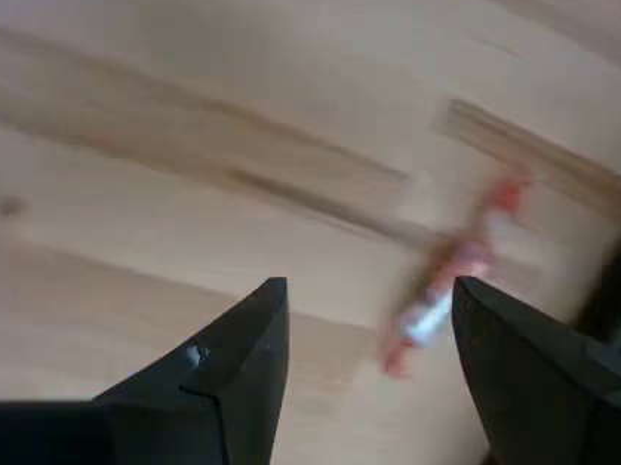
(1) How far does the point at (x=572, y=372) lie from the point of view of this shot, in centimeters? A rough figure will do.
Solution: 6 centimeters.
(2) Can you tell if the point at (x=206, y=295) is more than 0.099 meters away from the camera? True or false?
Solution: True.
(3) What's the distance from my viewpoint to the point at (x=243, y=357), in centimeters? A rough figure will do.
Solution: 7 centimeters.
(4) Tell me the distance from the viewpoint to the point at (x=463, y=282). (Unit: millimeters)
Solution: 102 millimeters.
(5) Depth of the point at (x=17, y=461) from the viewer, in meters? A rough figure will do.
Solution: 0.04 meters.
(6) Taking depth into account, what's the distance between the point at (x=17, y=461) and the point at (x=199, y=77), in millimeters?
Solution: 119 millimeters.
